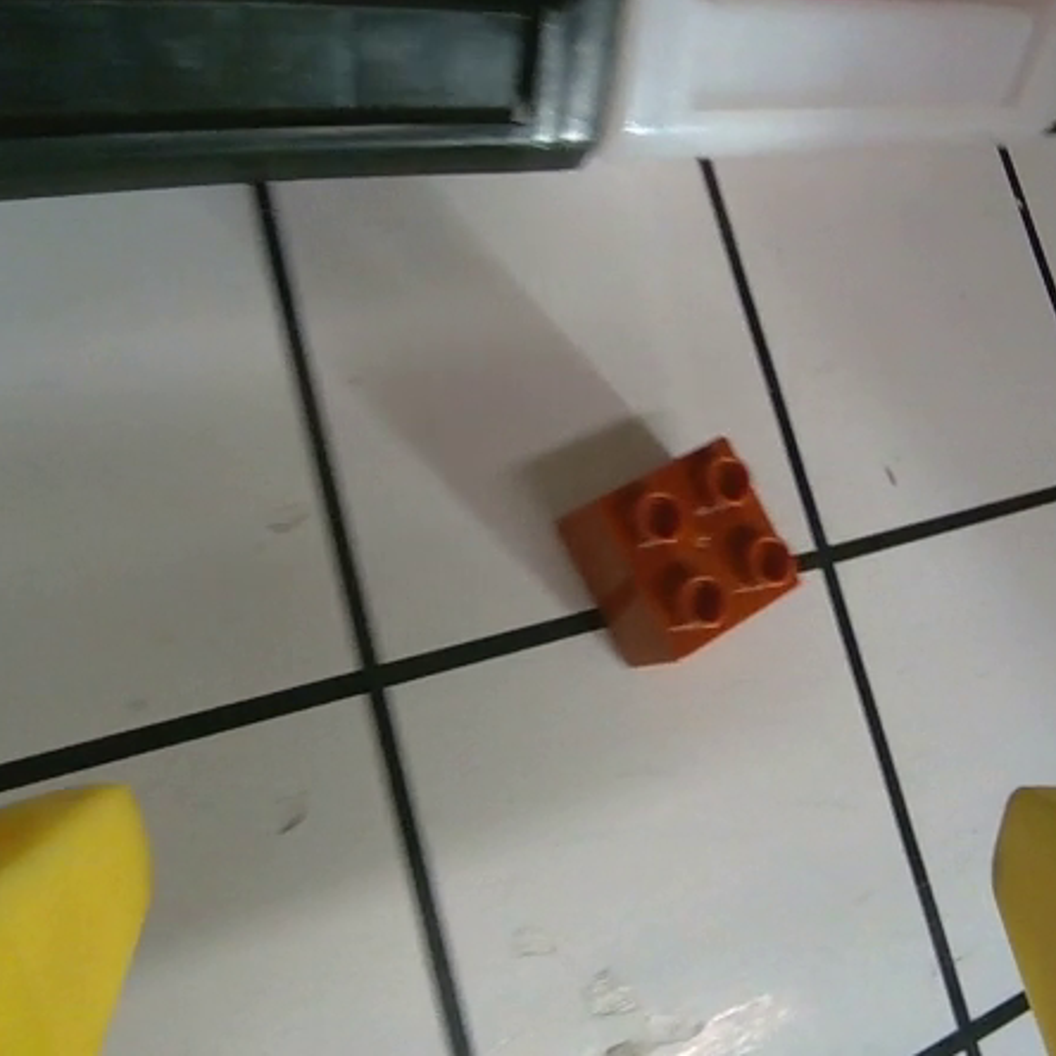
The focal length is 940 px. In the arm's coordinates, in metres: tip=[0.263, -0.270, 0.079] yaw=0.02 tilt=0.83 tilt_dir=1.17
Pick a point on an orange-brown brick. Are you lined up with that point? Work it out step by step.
Orange-brown brick: pixel (679, 555)
Going straight down, the gripper lands at: (391, 801)
Offset right in the picture ≈ 0.043 m
Offset up in the picture ≈ 0.041 m
Picture right, in the arm's axes = (cos(yaw), sin(yaw)) = (cos(0.02), sin(0.02)) = (1.000, 0.020)
Picture up, in the arm's axes = (-sin(yaw), cos(yaw)) = (-0.020, 1.000)
Move = offset right × picture right + offset up × picture up = 0.043 × (1.000, 0.020) + 0.041 × (-0.020, 1.000) = (0.042, 0.042) m
New position = tip + move = (0.263, -0.270) + (0.042, 0.042) = (0.305, -0.228) m
Distance to move = √(0.042² + 0.042²) = 0.059 m
Lined up (within 0.02 m)? 0.059 ≥ 0.02, so no
